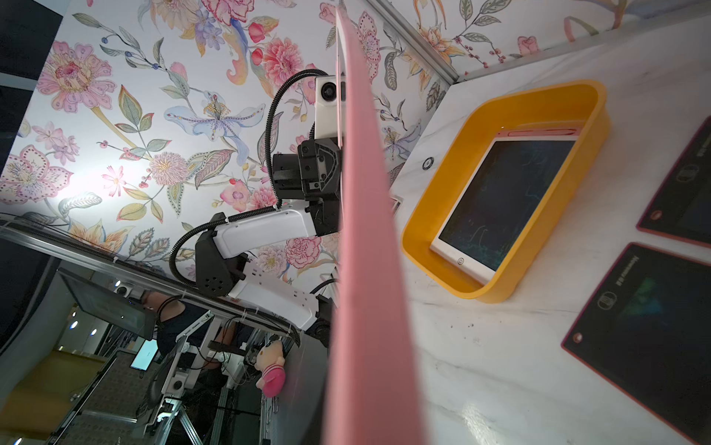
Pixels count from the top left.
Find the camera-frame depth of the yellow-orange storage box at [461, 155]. 0.55 m
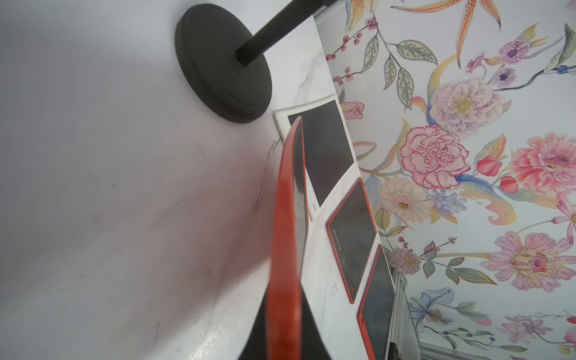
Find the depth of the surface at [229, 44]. 0.21 m
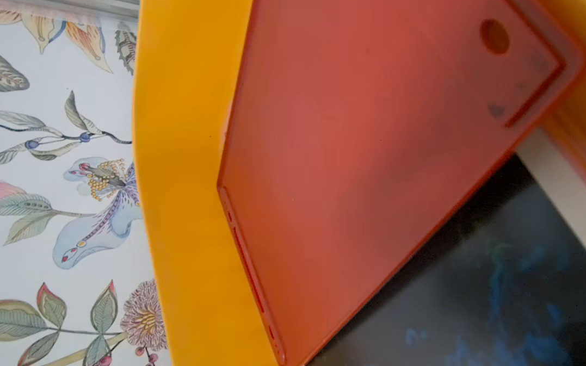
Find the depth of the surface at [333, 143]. 0.15 m
